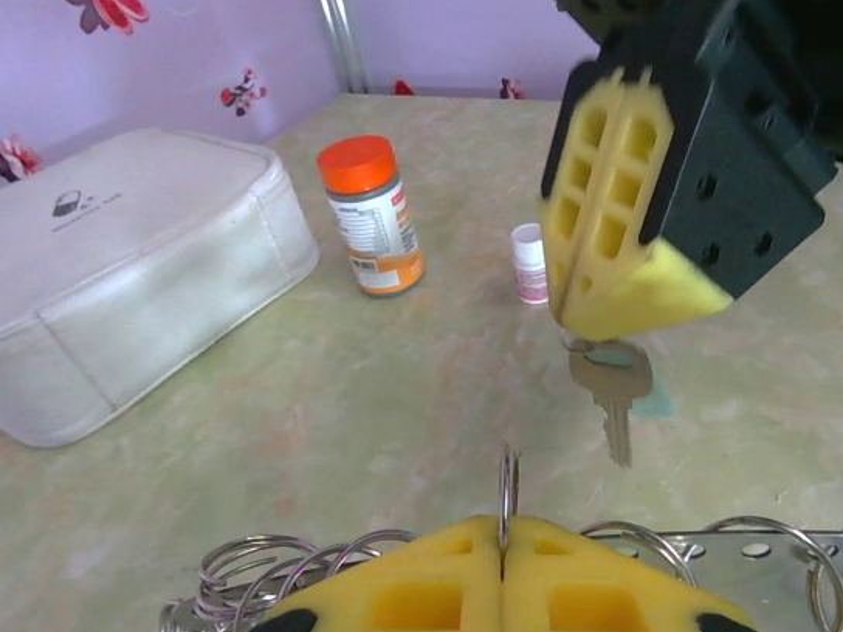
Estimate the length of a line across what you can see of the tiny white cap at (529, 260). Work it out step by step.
True size ~ 5.8 cm
Opposite edges: (524, 223), (535, 304)
Size in pixels = sqrt((535 - 524)**2 + (304 - 223)**2) = 82 px
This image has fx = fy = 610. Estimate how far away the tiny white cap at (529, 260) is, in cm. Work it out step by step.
Depth = focal length * true size / size in pixels = 610 * 5.8 / 82 = 43.1 cm
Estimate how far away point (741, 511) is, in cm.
28.8
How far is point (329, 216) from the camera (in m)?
0.580
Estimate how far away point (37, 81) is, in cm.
54.8
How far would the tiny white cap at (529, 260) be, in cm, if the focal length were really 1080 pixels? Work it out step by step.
Depth = focal length * true size / size in pixels = 1080 * 5.8 / 82 = 76.4 cm
